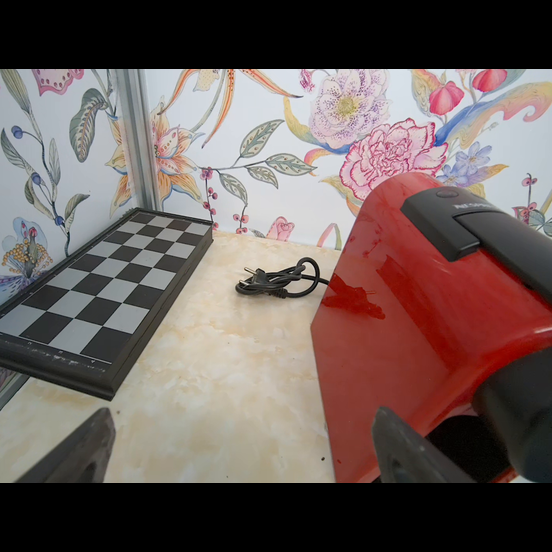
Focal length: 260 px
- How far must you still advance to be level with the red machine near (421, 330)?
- About 5.9 cm.
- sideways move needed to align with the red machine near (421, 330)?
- Right by 10.2 cm.
